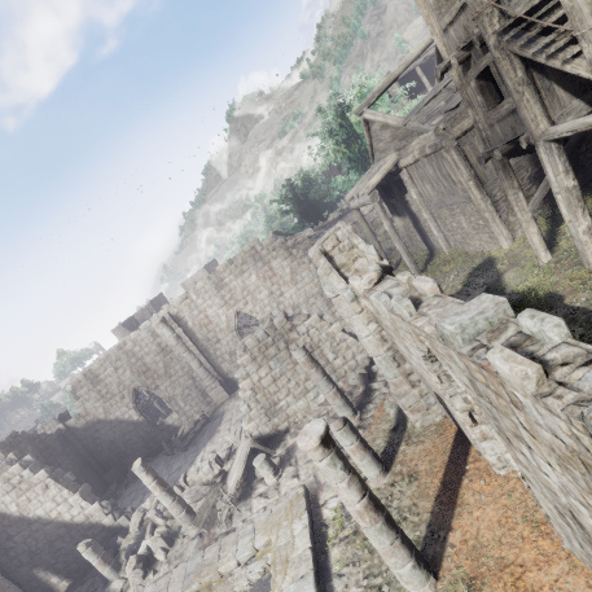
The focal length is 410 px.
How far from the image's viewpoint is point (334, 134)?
3140 centimetres

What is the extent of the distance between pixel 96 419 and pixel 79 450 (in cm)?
231

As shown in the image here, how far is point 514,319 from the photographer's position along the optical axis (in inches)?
194

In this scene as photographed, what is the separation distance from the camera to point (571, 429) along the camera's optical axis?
3422 millimetres

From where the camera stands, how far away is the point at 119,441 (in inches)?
1041

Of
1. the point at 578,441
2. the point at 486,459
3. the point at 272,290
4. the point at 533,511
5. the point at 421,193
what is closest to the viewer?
the point at 578,441

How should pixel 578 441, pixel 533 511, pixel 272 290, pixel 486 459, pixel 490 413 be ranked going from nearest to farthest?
pixel 578 441 < pixel 490 413 < pixel 533 511 < pixel 486 459 < pixel 272 290

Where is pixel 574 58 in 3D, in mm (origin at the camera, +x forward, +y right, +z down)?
(8829, 5627, -4761)

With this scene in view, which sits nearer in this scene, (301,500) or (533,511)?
(533,511)

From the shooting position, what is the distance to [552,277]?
12936mm

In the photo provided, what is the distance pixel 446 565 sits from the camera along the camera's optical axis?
24.2ft

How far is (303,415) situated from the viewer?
17.0 m

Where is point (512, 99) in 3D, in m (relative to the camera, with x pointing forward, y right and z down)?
(10.86, 5.42, -4.90)

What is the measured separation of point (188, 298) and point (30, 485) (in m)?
12.6

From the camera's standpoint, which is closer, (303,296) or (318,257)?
(318,257)

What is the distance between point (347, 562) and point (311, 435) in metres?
4.61

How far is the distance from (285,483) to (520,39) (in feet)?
45.1

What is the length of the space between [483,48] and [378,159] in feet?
41.9

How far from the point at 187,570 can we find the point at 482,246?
17065 millimetres

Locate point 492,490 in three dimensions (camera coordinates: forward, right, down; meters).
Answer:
(8.07, 3.92, 3.89)

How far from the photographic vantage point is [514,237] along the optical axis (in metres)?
17.1

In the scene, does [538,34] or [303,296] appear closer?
[538,34]

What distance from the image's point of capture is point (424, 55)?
37676 mm
